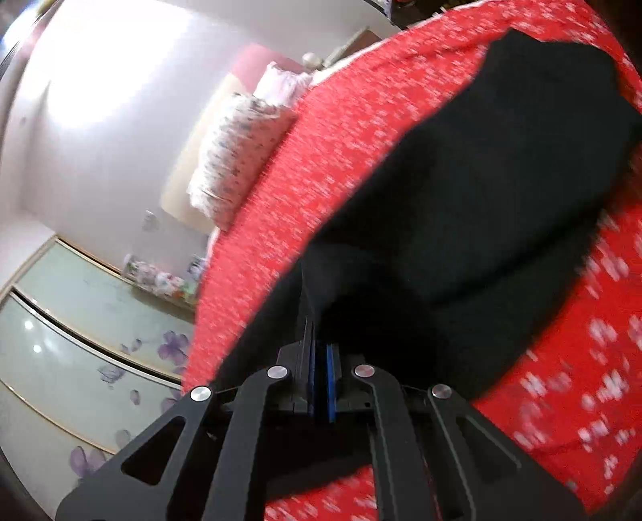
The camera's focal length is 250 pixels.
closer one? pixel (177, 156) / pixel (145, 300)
pixel (177, 156)
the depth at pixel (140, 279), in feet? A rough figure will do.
6 ft
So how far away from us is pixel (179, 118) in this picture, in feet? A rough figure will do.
5 ft
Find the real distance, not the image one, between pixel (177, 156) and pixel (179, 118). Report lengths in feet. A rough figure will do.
1 ft
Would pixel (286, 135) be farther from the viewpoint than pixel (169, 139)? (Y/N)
N
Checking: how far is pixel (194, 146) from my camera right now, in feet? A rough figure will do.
5 ft
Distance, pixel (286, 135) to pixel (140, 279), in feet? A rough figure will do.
6 ft
